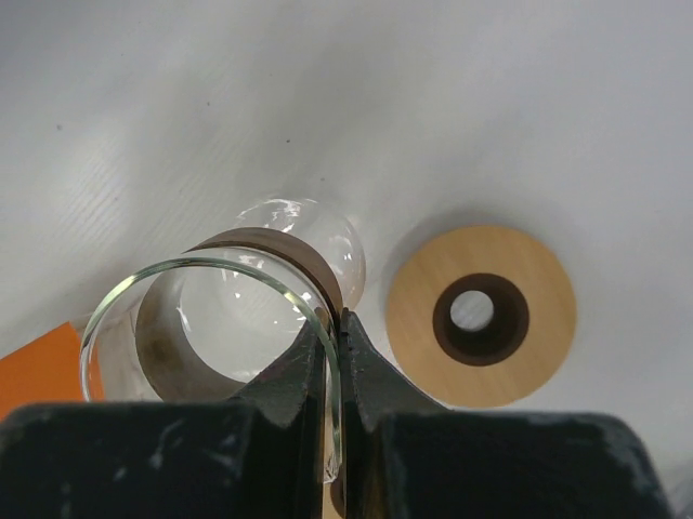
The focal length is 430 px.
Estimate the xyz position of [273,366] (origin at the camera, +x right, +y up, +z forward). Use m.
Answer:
(-0.016, -0.023, 0.094)

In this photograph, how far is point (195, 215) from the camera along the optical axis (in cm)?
29.4

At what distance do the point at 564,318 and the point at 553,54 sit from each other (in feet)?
0.549

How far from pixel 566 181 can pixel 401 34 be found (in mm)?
144

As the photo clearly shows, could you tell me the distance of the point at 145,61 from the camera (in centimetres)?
28.0

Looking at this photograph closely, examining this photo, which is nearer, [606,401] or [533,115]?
[533,115]

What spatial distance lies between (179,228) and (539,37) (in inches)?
10.58

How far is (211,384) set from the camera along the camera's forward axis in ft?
0.538

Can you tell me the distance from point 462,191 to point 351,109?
0.091 m

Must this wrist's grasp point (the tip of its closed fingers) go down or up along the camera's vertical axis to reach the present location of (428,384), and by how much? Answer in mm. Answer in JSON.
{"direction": "down", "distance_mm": 60}

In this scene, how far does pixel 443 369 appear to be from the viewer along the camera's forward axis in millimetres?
275

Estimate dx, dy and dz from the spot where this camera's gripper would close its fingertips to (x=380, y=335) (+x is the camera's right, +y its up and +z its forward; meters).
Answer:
(0.028, -0.031, 0.150)

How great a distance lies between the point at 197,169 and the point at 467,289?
197 millimetres

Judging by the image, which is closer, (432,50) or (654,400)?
(432,50)

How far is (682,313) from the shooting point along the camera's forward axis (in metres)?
0.286

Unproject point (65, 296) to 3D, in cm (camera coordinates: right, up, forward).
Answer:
(-20.6, -2.5, 30.8)

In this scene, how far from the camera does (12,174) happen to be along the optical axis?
0.297 metres

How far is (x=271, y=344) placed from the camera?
7.19 inches

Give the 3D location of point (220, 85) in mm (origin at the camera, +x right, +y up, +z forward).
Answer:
(-84, 118, 280)

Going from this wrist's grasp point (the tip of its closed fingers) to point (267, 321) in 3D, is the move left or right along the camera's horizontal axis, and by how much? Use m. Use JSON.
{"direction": "left", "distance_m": 0.031}

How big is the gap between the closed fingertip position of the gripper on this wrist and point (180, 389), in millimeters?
65

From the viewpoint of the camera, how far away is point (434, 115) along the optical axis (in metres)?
0.275

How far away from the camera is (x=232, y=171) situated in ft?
0.945

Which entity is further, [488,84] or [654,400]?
[654,400]

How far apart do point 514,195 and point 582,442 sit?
0.272m
